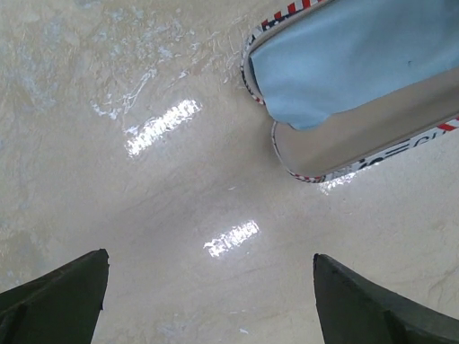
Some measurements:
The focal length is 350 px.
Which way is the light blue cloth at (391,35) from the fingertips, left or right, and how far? Right by 105 mm.
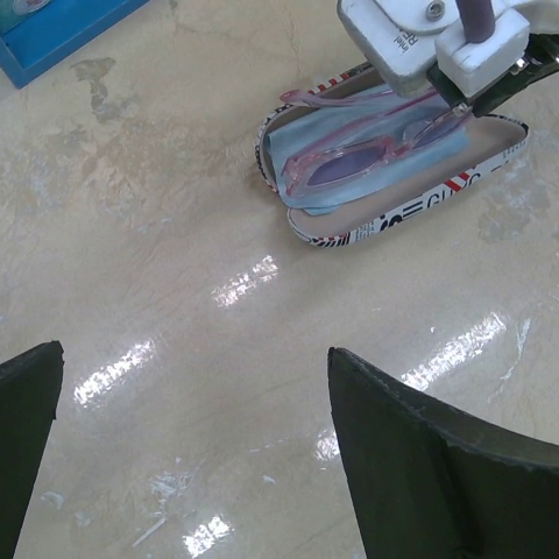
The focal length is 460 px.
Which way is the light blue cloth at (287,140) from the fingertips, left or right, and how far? Right by 53 mm.
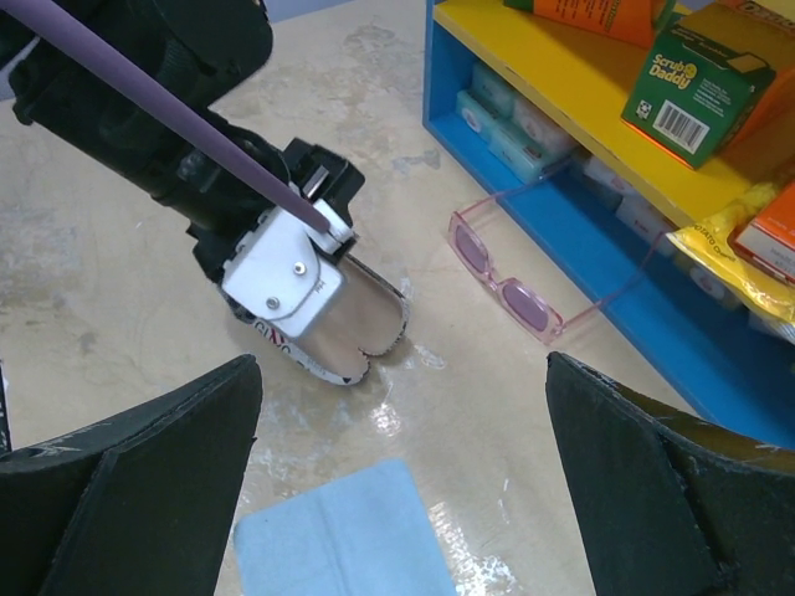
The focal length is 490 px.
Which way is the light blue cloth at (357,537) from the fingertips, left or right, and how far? Left by 35 mm.
